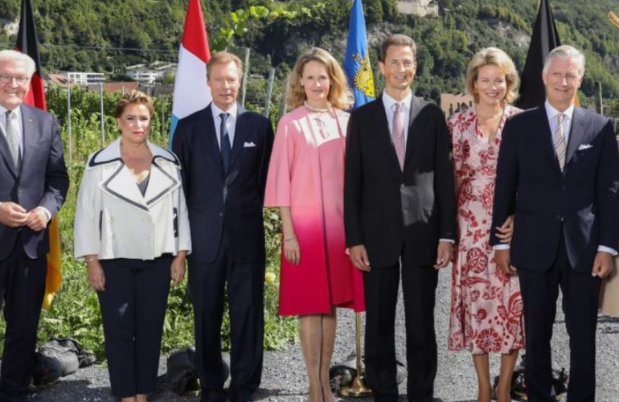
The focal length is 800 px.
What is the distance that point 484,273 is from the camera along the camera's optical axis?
4.28 m

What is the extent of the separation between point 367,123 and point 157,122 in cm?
2053

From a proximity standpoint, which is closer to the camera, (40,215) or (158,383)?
(40,215)

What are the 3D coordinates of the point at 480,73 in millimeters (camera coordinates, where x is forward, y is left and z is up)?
(4141, -899, 672)

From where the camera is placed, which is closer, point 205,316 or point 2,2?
point 205,316

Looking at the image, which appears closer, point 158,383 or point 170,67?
point 158,383

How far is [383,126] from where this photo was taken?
421cm

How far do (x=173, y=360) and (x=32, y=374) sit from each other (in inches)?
31.8

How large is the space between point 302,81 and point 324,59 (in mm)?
170

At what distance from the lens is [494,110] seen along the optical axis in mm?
4214

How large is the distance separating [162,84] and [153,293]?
59.1 m

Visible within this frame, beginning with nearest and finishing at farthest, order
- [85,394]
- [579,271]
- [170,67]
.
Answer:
[579,271], [85,394], [170,67]

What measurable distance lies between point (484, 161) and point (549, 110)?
43 cm

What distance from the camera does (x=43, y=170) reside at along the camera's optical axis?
441 centimetres

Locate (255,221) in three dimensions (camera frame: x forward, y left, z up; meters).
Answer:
(4.49, 0.30, -0.11)

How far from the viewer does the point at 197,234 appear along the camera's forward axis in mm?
4430

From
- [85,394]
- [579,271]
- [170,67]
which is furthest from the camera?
[170,67]

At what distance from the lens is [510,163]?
402 cm

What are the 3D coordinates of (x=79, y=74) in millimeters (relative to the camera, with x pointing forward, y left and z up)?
(56651, 15849, 8766)

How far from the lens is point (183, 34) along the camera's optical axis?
6064mm

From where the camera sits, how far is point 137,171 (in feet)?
14.1

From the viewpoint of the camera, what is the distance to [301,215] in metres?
4.37

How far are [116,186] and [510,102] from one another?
2164 millimetres
